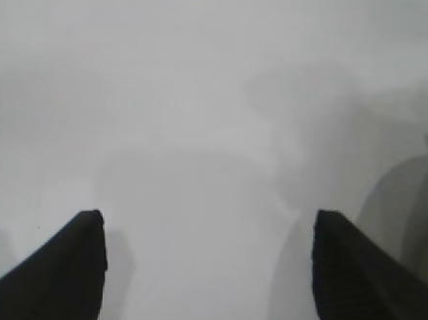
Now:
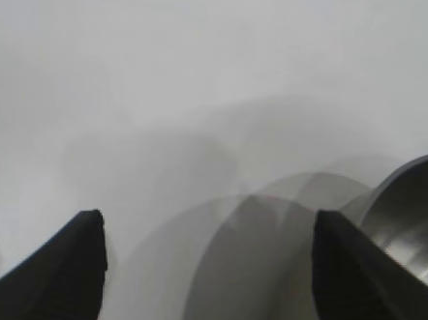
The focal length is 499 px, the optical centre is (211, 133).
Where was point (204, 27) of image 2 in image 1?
[253, 56]
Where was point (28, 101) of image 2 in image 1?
[86, 127]
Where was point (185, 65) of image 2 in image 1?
[234, 93]
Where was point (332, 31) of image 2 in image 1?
[379, 59]
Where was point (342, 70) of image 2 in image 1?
[389, 98]
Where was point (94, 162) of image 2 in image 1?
[146, 188]
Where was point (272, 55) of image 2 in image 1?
[319, 84]
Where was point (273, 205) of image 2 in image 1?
hidden
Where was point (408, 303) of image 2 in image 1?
on the gripper
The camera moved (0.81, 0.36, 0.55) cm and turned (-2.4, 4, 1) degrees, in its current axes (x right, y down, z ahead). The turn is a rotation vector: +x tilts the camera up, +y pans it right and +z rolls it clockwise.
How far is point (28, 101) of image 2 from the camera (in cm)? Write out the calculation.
In image 1: (86, 127)
Lens distortion: small
Without the rotation = (86, 127) rotated by (2.4, -4, -1) degrees = (48, 108)
Disparity in x = 48 − 28 = 20 px
Pixels from centre = 48 − 211 = -163 px
Depth = (focal length × move right − pixels from centre × move ahead) / disparity = (499 × 0.81 − (-163) × 0.55) / 20 = (404.19 − (-89.65)) / 20 = 493.84 / 20 = 24.7 cm
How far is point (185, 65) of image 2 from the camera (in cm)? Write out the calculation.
In image 1: (234, 93)
Lens distortion: small
Without the rotation = (234, 93) rotated by (2.4, -4, -1) degrees = (198, 72)
Disparity in x = 198 − 185 = 13 px
Pixels from centre = 198 − 211 = -13 px
Depth = (focal length × move right − pixels from centre × move ahead) / disparity = (499 × 0.81 − (-13) × 0.55) / 13 = (404.19 − (-7.15)) / 13 = 411.34 / 13 = 31.6 cm
